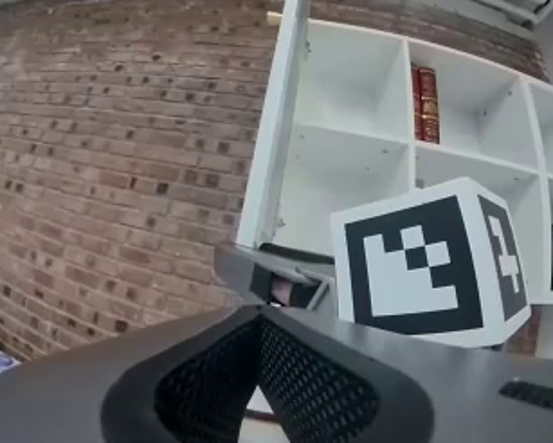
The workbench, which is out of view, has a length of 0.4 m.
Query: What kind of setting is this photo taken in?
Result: Indoors, beside a brick wall
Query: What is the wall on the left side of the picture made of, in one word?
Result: Brick
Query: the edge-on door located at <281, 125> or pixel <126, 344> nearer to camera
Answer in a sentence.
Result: Pixel <126, 344> is the nearer one.
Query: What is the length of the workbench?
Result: The workbench is 0.4 m long.
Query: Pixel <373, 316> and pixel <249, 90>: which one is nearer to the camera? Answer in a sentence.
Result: The nearer one is pixel <373, 316>.
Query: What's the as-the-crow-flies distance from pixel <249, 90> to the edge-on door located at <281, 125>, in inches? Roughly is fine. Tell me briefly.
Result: Around 30 inches.
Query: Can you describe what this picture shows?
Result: A dark gripper is in front of a white cube with black-and-white marker patterns, with a white shelving unit holding red books and a brick wall behind.
